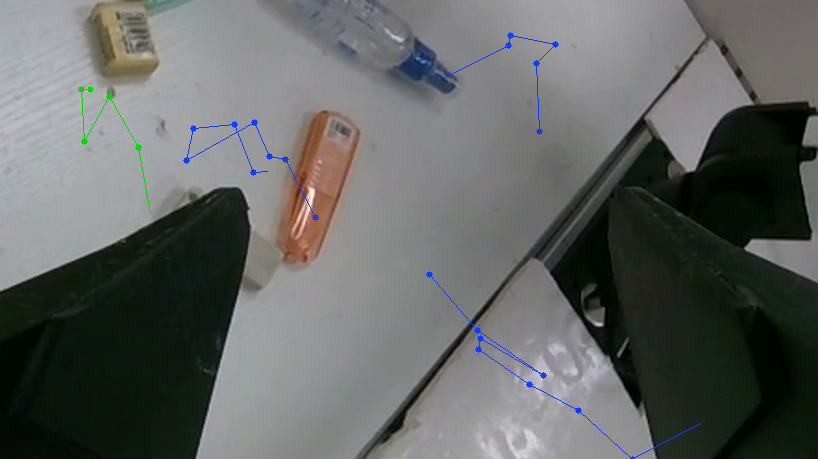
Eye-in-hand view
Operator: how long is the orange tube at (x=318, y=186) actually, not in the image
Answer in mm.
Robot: 84
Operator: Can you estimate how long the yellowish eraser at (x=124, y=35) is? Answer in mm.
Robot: 35
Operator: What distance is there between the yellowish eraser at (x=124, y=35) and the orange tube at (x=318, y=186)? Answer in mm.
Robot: 117
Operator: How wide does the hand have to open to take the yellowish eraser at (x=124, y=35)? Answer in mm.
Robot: 22
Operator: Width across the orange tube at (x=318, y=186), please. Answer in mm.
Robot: 25
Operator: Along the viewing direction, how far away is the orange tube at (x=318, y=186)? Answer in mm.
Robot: 371
